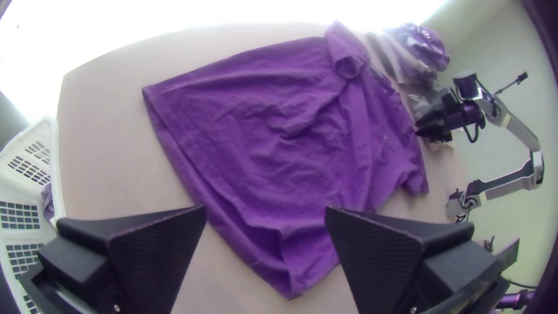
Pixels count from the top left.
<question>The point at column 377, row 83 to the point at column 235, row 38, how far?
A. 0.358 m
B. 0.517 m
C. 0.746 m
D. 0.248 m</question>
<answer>A.</answer>
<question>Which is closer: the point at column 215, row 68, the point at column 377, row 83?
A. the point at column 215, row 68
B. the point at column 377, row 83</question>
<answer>A.</answer>
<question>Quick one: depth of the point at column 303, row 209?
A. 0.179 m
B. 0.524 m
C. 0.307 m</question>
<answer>C.</answer>
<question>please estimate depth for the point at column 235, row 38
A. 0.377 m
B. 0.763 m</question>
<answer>A.</answer>
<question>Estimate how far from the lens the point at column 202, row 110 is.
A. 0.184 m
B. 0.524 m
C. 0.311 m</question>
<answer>C.</answer>
